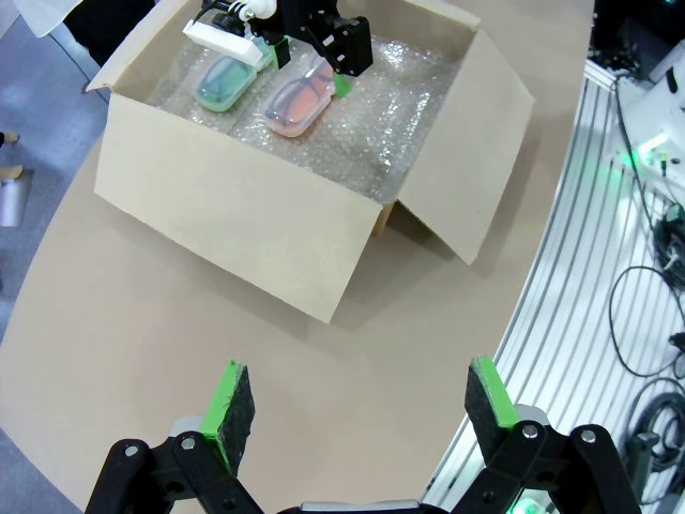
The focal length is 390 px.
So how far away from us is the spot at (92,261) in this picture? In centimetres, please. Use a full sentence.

The camera sees the spot at (92,261) at a depth of 42.5 centimetres.

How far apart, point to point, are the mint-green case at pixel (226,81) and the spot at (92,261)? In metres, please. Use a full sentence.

Measured point to point, the mint-green case at pixel (226,81) and the spot at (92,261) are 0.284 metres apart.

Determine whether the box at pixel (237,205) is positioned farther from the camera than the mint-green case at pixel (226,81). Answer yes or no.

No

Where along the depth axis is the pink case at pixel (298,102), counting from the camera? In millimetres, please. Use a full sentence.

The camera sees the pink case at pixel (298,102) at a depth of 450 millimetres.

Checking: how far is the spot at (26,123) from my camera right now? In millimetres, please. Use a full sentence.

The depth of the spot at (26,123) is 1565 millimetres.

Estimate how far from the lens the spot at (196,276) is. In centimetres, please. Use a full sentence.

The spot at (196,276) sits 41.9 centimetres from the camera.

